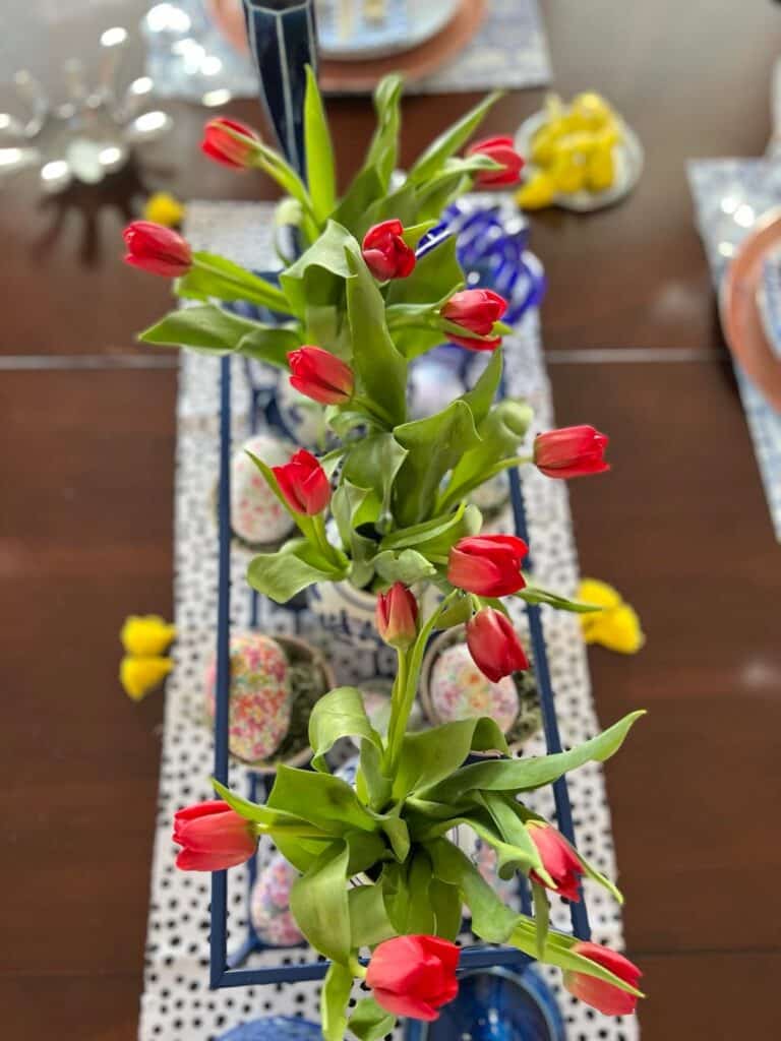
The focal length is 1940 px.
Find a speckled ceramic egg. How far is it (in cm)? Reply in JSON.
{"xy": [254, 696], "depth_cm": 137.0}
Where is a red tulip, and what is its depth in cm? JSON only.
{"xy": [414, 976], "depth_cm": 99.0}
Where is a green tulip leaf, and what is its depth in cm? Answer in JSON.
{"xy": [530, 768], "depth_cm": 113.8}
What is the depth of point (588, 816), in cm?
146.7
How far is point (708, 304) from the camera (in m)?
1.737
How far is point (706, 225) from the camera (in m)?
1.781
